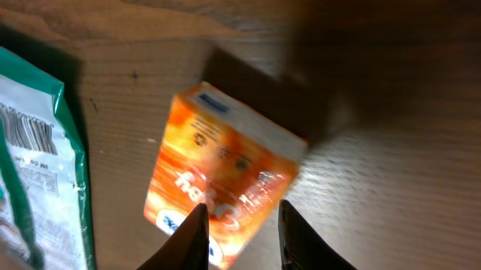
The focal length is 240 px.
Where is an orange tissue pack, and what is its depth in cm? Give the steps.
Location: (231, 156)
Edge pixels: (162, 143), (271, 210)
Apparent span = √((271 − 162)² + (210 − 143)²) = 128 px
True span ≈ 4.9 cm
Depth = focal length × true span / apparent span = 240 × 4.9 / 128 = 9.2 cm
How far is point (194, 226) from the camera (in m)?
0.073
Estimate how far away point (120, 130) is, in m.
0.137
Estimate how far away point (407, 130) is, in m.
0.086
